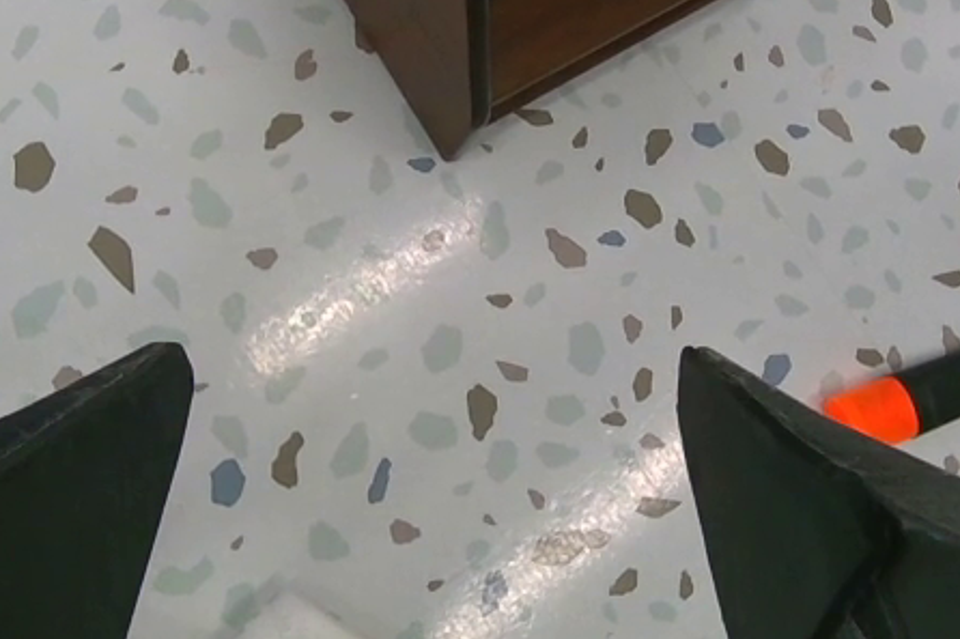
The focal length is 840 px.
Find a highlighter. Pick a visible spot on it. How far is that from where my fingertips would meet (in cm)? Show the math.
Where the fingertips would meet: pixel (430, 363), depth ≈ 14.8 cm
Highlighter: pixel (915, 401), depth ≈ 34.7 cm
Forward = object depth - fingertip depth = 34.7 - 14.8 = 19.9 cm
Right of the fingertips ≈ 19.1 cm
Down from the fingertips ≈ 4.9 cm
Total distance = sqrt(forward^2 + right^2 + down^2) = sqrt(19.9^2 + 19.1^2 + 4.9^2) = 28.0 cm
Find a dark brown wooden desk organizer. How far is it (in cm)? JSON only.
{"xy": [485, 13], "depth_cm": 26.2}
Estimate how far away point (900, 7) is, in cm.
42.3
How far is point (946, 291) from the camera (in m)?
0.385
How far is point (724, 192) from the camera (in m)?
0.371
